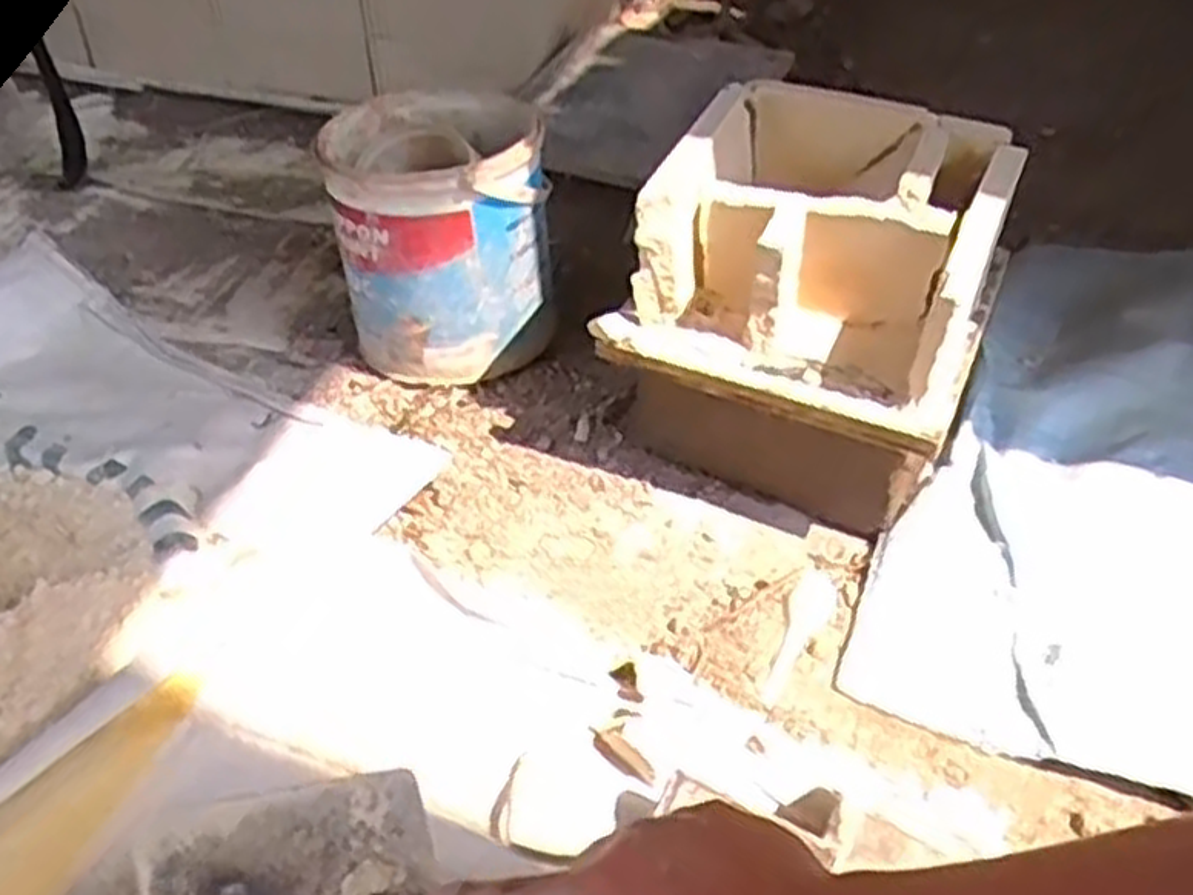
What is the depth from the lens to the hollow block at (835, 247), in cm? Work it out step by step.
Opposite edges: (639, 191), (991, 303)
Actual size parallel to the image plane ≈ 25.8 cm
Size in the image = √((991 - 639)² + (303 - 191)²) = 369 px
Focal length ≈ 1100 px
Distance from the camera = focal length × actual size / size in the image = 1100 × 25.8 / 369 = 76.9 cm
